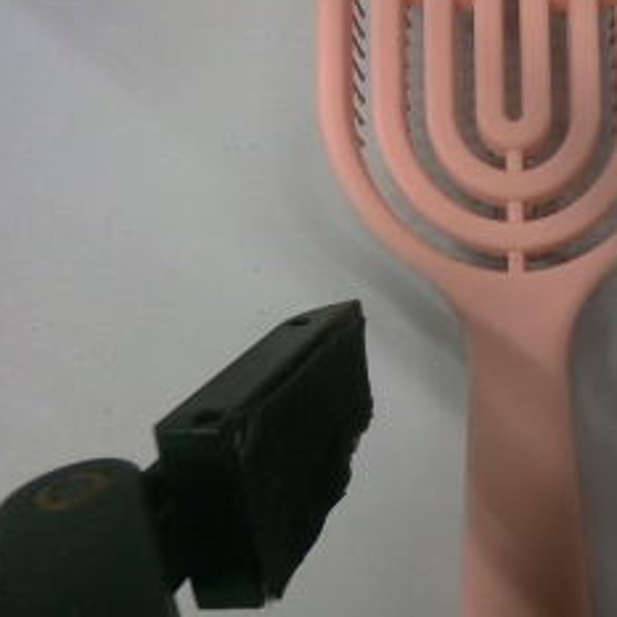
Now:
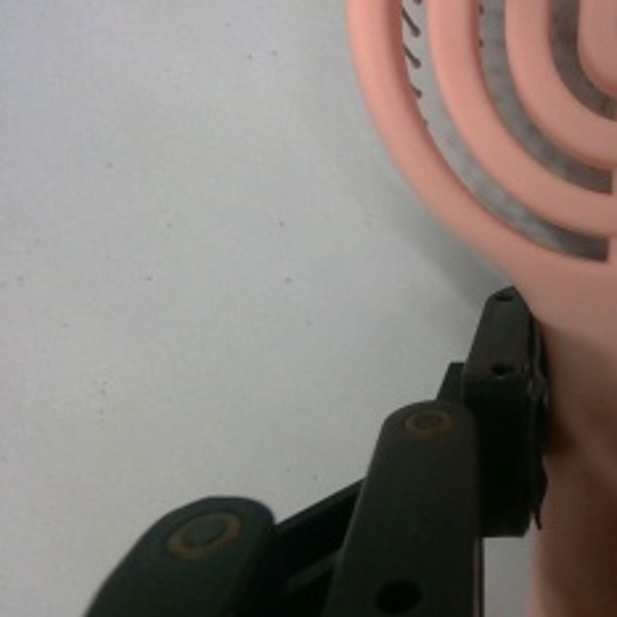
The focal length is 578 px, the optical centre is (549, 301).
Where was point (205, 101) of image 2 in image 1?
[204, 182]
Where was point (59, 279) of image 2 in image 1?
[81, 321]
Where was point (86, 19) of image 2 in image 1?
[121, 131]
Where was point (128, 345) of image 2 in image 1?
[131, 371]
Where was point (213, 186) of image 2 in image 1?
[206, 243]
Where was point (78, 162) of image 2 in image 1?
[104, 231]
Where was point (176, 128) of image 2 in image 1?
[181, 202]
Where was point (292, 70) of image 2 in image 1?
[270, 157]
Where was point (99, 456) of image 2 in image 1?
hidden
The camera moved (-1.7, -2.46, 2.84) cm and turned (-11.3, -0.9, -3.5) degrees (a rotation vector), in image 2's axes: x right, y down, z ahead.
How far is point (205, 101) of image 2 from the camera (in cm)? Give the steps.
Match in image 1: (204, 182)
Lens distortion: small
Without the rotation = (204, 182) rotated by (11.3, 0.9, 3.5) degrees = (206, 36)
Disparity in y = 36 - 101 = -65 px
Pixels from centre = 36 - 301 = -265 px
Depth = (focal length * move down - pixels from centre * move ahead) / disparity = (578 * (-2.46) - (-265) * 2.84) / (-65) = (-1421.88 - (-752.6)) / (-65) = -669.28 / (-65) = 10.3 cm
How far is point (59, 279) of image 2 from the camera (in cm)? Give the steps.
Match in image 1: (81, 321)
Lens distortion: too large to triangulate
Depth ≈ 10.7 cm
